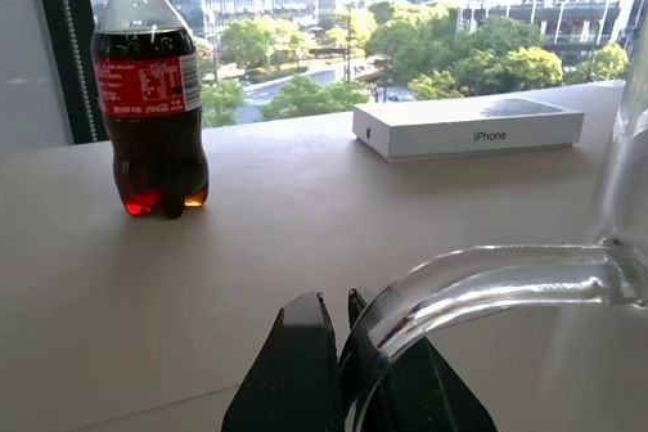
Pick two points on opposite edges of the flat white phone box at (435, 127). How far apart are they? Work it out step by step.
True size ≈ 21.6 cm
Opposite edges: (354, 133), (582, 119)
Size in pixels = √((582 - 354)² + (133 - 119)²) = 228 px
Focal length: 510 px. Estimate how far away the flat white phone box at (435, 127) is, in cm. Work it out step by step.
Distance = focal length · true size / size in pixels = 510 · 21.6 / 228 = 48.3 cm
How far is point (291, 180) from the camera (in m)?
0.431
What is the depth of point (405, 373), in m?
0.070
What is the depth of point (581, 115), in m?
0.480
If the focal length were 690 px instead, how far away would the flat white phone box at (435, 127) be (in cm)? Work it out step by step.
Distance = focal length · true size / size in pixels = 690 · 21.6 / 228 = 65.4 cm
